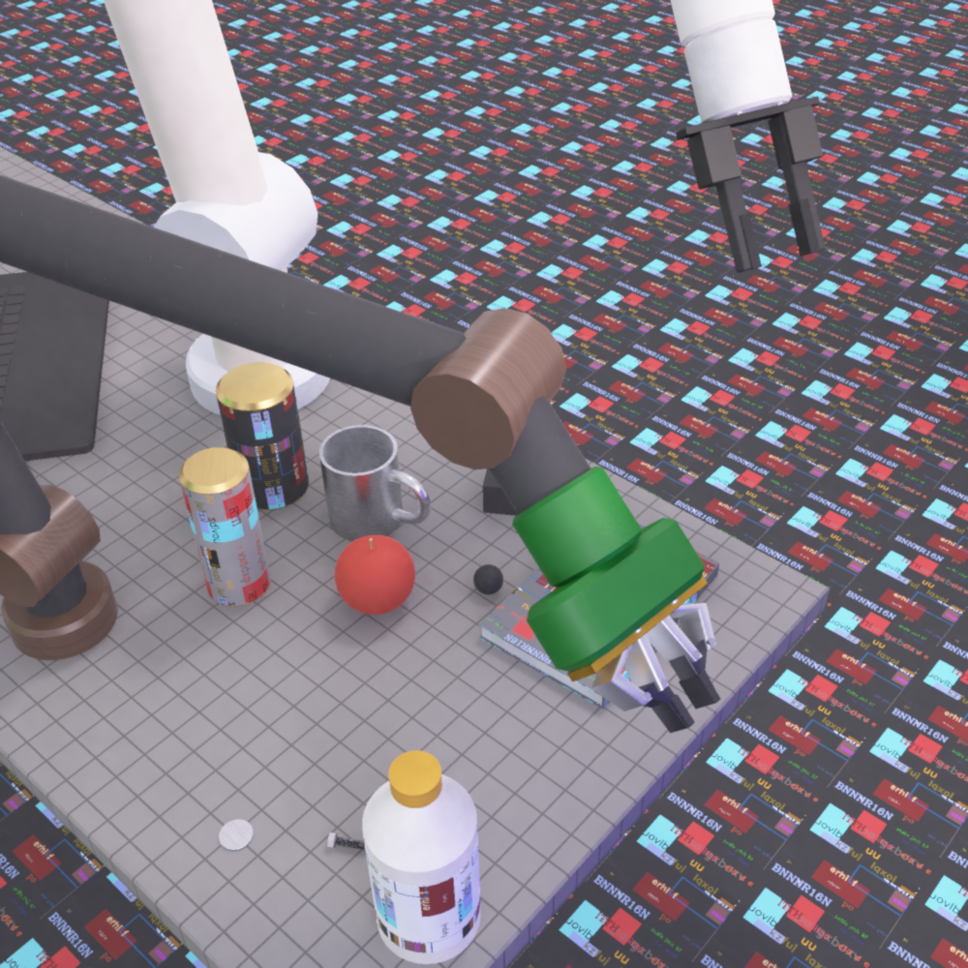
When you look at this photo, can you tell me which of the two, the ball seen at (488, 579) or the bolt seen at (344, 842), is positioned farther away from the camera that took it? The ball is deeper.
Which one is farther, camera-wise: pixel (700, 390) or pixel (447, 656)? The farther one is pixel (700, 390).
How far into the scene is pixel (392, 516), counting from the camera? About 41.1 inches from the camera.
